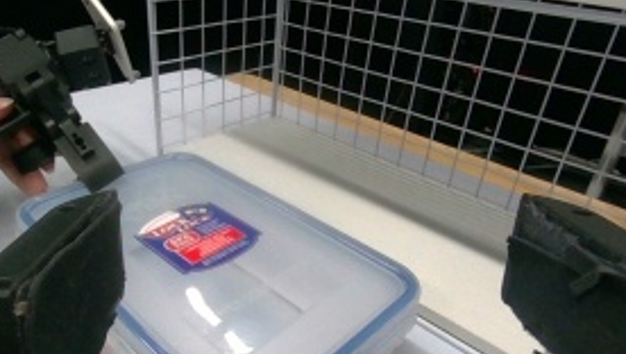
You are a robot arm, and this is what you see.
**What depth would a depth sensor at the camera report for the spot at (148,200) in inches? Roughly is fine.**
11 inches

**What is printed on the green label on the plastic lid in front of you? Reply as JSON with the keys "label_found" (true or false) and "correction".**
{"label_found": false, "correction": "The label on the lid isn't green; it is mainly blue, red and white."}

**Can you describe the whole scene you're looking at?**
A clear plastic container with a blue rim and a colourful label sits between my two dark gripper fingers. Behind it is a pale wire-grid rack with a white base, against a dark background. At the left, a person's fingers can be seen beside a black mechanical device.

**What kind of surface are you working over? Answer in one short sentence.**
I'm working over a white, table-like surface.

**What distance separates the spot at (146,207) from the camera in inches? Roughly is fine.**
10 inches

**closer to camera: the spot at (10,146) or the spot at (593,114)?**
The spot at (10,146)

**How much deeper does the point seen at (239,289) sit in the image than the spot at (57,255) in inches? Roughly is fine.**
6 inches

